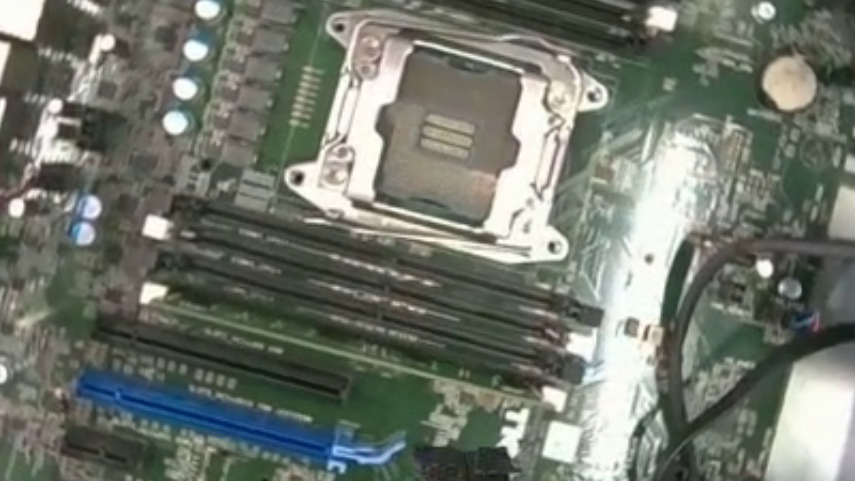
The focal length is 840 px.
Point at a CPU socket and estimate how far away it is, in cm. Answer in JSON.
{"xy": [447, 140], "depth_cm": 30.0}
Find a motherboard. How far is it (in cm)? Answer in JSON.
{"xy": [362, 133], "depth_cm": 29.4}
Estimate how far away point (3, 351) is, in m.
0.296
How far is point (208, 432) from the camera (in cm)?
29.8
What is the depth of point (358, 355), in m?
0.300
